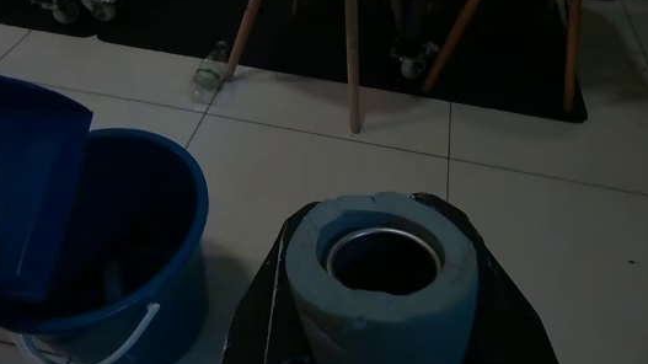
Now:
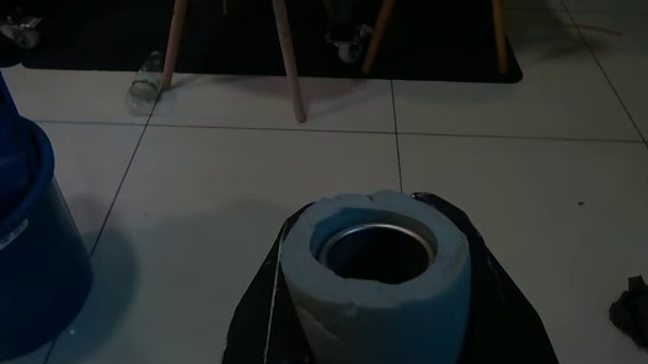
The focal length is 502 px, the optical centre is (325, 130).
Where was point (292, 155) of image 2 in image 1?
[341, 165]
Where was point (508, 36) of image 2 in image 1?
[577, 73]
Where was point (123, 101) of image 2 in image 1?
[186, 86]
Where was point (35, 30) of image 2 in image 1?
[113, 5]
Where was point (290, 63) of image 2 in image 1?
[353, 74]
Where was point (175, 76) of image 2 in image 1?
[238, 68]
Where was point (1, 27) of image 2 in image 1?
out of view
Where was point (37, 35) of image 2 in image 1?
[114, 10]
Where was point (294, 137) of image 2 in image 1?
[346, 147]
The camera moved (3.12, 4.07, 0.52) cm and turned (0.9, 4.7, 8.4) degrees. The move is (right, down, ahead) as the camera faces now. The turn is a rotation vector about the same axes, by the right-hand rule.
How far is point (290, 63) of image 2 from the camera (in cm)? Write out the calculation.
Match in image 1: (353, 74)
Lens distortion: small
Without the rotation = (353, 74) rotated by (-0.9, -4.7, -8.4) degrees = (304, 82)
Shift in y = 82 − 63 = 19 px
Pixels from centre = 82 − 130 = -48 px
Depth = (focal length × move down − pixels from centre × move ahead) ÷ shift = (502 × 4.07 − (-48) × 0.52) ÷ 19 = (2043.14 − (-24.96)) ÷ 19 = 2068.1 ÷ 19 = 108.8 cm
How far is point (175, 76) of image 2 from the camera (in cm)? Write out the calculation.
Match in image 1: (238, 68)
Lens distortion: small
Without the rotation = (238, 68) rotated by (-0.9, -4.7, -8.4) degrees = (187, 92)
Shift in y = 92 − 76 = 16 px
Pixels from centre = 92 − 130 = -38 px
Depth = (focal length × move down − pixels from centre × move ahead) ÷ shift = (502 × 4.07 − (-38) × 0.52) ÷ 16 = (2043.14 − (-19.76)) ÷ 16 = 2062.9 ÷ 16 = 128.9 cm
